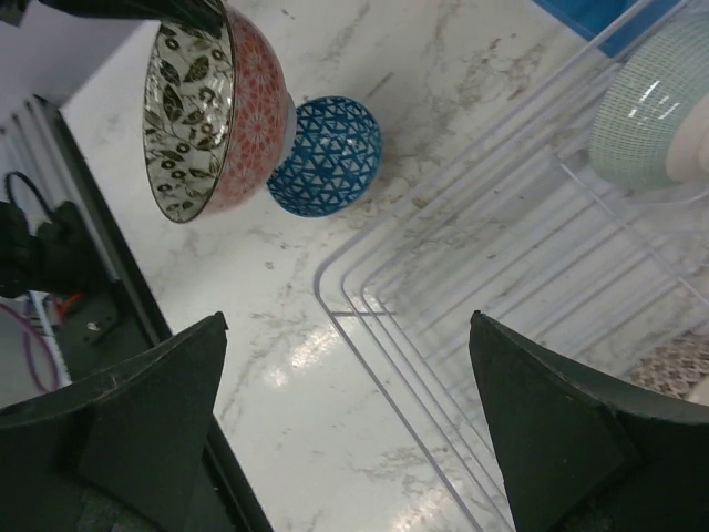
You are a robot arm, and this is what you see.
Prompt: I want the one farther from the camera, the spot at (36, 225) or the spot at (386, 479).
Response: the spot at (36, 225)

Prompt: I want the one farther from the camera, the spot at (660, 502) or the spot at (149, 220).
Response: the spot at (149, 220)

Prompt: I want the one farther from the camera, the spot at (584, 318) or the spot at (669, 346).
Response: the spot at (584, 318)

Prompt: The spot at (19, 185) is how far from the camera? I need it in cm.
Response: roughly 61.7 centimeters

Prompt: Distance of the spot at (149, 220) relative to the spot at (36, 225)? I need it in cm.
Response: roughly 19.5 centimeters

